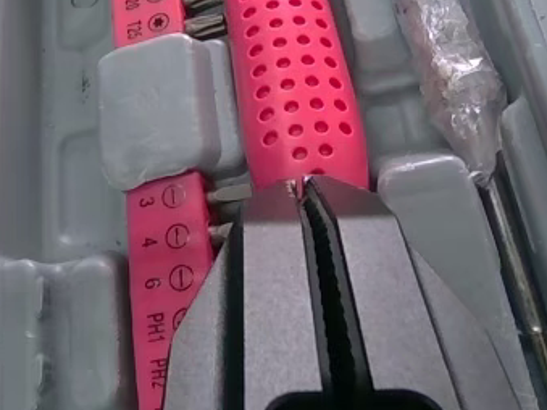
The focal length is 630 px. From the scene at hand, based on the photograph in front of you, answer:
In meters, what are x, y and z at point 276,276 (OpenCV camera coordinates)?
(0.000, 0.008, 0.071)

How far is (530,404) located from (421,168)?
40 mm

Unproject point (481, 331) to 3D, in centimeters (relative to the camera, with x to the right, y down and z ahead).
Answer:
(2.2, 1.3, 6.9)

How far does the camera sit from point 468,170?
0.368 ft

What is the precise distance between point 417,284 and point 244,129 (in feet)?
0.189

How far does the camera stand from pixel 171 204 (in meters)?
0.121

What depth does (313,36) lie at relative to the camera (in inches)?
4.76

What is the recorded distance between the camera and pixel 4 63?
137 millimetres

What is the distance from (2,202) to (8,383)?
0.035m

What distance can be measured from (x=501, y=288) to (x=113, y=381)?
0.068 metres

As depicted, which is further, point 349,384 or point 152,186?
point 152,186

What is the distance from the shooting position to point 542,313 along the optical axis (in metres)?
0.104

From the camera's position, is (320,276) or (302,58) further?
(302,58)

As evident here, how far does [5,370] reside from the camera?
12.0 centimetres

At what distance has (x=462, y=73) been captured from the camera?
11.6cm

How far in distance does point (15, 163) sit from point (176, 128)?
0.038 m

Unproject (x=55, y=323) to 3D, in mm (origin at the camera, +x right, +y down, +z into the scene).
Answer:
(-42, 23, 123)

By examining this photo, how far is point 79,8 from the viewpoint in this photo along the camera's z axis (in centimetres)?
14.9

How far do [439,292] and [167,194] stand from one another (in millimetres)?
64

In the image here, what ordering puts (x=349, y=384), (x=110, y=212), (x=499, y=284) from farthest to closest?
(x=110, y=212), (x=499, y=284), (x=349, y=384)

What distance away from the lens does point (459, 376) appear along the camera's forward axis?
6.4 centimetres

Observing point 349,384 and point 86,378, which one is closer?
point 349,384

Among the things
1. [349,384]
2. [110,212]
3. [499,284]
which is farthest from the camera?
[110,212]
